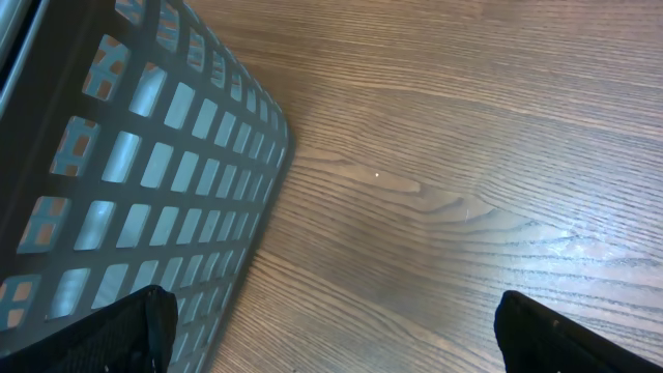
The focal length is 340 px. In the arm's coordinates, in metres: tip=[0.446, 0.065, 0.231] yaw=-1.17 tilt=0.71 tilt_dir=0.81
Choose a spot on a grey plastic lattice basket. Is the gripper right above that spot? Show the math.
Grey plastic lattice basket: at (148, 149)
Spot straight below the gripper: (411, 266)
Error right in the picture ≈ -0.116 m
Error up in the picture ≈ 0.068 m
Picture right, in the arm's axes = (cos(yaw), sin(yaw)) = (cos(-1.17), sin(-1.17)) = (0.390, -0.921)
Picture up, in the arm's axes = (-sin(yaw), cos(yaw)) = (0.921, 0.390)
Move = error right × picture right + error up × picture up = -0.116 × (0.390, -0.921) + 0.068 × (0.921, 0.390) = (0.017, 0.133) m
Target = tip + move = (0.446, 0.065) + (0.017, 0.133) = (0.463, 0.198) m
Distance to move = √(0.017² + 0.133²) = 0.134 m
Lined up (within 0.02 m)? 0.134 ≥ 0.02, so no
